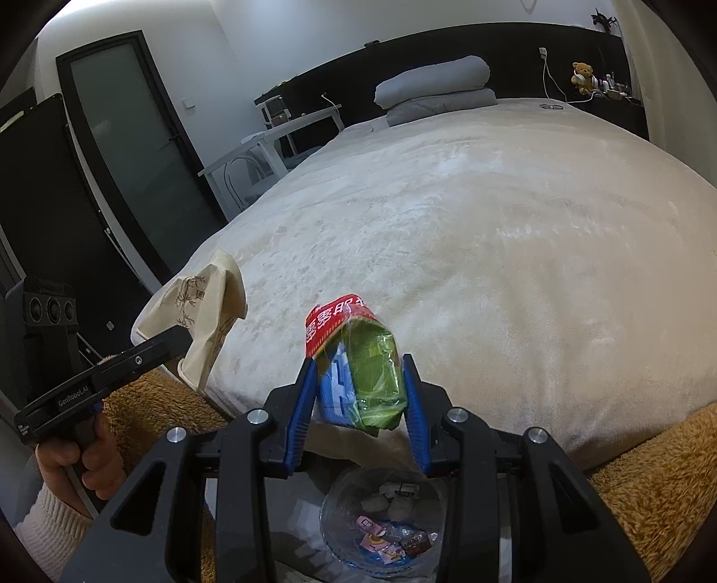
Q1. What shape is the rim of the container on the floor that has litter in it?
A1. Round

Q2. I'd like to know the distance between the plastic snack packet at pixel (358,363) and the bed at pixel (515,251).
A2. Approximately 10 inches.

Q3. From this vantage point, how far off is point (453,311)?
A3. Approximately 10 inches.

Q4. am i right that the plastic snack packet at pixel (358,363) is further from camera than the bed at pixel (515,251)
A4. No.

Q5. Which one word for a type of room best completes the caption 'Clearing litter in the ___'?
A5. Bedroom

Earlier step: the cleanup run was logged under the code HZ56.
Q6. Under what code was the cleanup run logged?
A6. The cleanup run was logged under the code HZ56.

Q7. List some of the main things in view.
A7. Bed, grey bedding rolls, teddy bear, table, door, packet, bin, grippers

